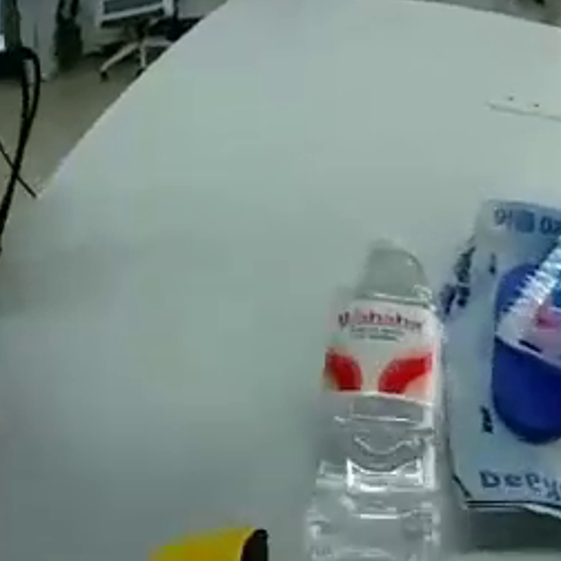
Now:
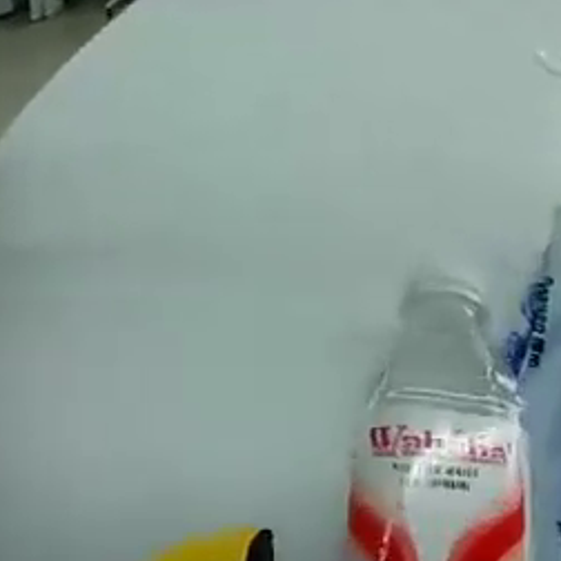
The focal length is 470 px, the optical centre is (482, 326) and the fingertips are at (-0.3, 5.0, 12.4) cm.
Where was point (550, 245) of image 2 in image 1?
[476, 228]
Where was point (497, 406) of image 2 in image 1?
[420, 303]
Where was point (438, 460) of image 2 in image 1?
[378, 325]
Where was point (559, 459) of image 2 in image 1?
[481, 364]
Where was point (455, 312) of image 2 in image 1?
[398, 262]
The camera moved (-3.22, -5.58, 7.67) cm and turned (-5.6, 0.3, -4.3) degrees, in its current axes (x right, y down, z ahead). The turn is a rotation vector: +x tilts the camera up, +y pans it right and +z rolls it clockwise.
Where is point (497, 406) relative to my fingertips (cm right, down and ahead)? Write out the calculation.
In image 1: (420, 303)
Lens distortion: small
Corrected for the turn = (420, 303) rotated by (5.6, -0.3, 4.3) degrees = (421, 252)
Parallax in y = 252 - 406 = -154 px
Pixels from centre = 252 - 326 = -74 px
Depth = (focal length × move down - pixels from centre × move ahead) / parallax = (470 × (-5.58) - (-74) × 7.67) / (-154) = (-2622.6 - (-567.58)) / (-154) = -2055.02 / (-154) = 13.3 cm
Right of the camera = (x - centre x) × depth / focal length = (497 - 482) × 13.3 / 470 = 0.4 cm
Down from the camera = (y - centre y) × depth / focal length = (406 - 326) × 13.3 / 470 = 2.3 cm
From the fingertips = (right, down, depth) - fingertips = (0.4, 2.3, 13.3) - (-0.3, 5.0, 12.4) = (0.7, -2.7, 0.9) cm
Between the fingers? no
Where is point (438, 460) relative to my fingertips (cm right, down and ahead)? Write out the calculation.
In image 1: (378, 325)
Lens distortion: small
Corrected for the turn = (378, 325) rotated by (5.6, -0.3, 4.3) degrees = (377, 271)
Parallax in y = 271 - 460 = -189 px
Pixels from centre = 271 - 326 = -55 px
Depth = (focal length × move down - pixels from centre × move ahead) / parallax = (470 × (-5.58) - (-55) × 7.67) / (-189) = (-2622.6 - (-421.85)) / (-189) = -2200.75 / (-189) = 11.6 cm
Right of the camera = (x - centre x) × depth / focal length = (438 - 482) × 11.6 / 470 = -1.1 cm
Down from the camera = (y - centre y) × depth / focal length = (460 - 326) × 11.6 / 470 = 3.3 cm
From the fingertips = (right, down, depth) - fingertips = (-1.1, 3.3, 11.6) - (-0.3, 5.0, 12.4) = (-0.8, -1.7, -0.8) cm
Between the fingers? maybe
